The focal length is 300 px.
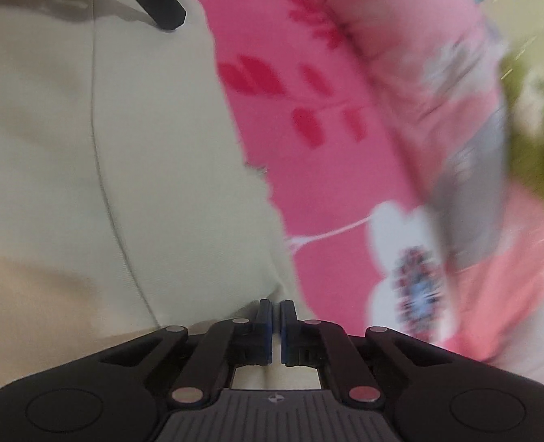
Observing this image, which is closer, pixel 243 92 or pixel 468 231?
pixel 243 92

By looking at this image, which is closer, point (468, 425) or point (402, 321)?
point (468, 425)

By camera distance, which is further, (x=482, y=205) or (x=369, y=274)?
(x=482, y=205)

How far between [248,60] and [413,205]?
27.7 cm

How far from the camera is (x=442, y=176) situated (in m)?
0.361

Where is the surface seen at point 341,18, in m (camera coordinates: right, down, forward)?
(0.106, -0.320, 0.392)

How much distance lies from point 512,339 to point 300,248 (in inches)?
14.85

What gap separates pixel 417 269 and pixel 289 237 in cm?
21.8

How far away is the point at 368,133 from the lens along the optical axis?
35.3cm

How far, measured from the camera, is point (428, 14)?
30.5 centimetres

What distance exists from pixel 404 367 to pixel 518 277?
1.280ft

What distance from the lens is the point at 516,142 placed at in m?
0.297

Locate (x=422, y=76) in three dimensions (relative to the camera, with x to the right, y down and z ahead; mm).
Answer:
(203, -200, 345)

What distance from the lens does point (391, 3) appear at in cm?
32.1

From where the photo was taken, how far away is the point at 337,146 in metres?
0.306

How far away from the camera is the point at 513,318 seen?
1.034 feet

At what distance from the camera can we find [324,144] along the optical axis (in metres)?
0.290
